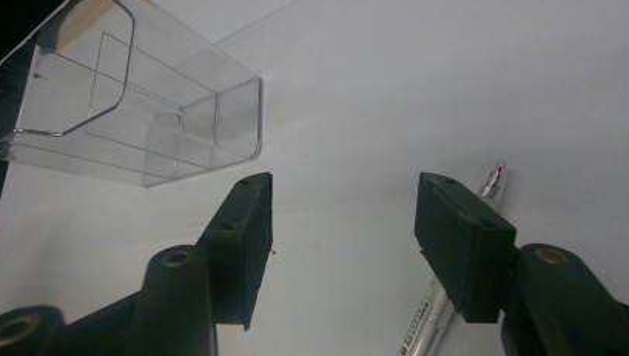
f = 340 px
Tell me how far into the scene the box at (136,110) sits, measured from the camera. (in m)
0.143 metres
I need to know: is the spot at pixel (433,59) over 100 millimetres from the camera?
yes
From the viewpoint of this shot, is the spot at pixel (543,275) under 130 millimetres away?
yes
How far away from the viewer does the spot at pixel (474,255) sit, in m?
0.071 metres
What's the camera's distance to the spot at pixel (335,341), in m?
0.157 metres
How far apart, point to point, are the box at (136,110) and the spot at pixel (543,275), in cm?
15.2 centimetres
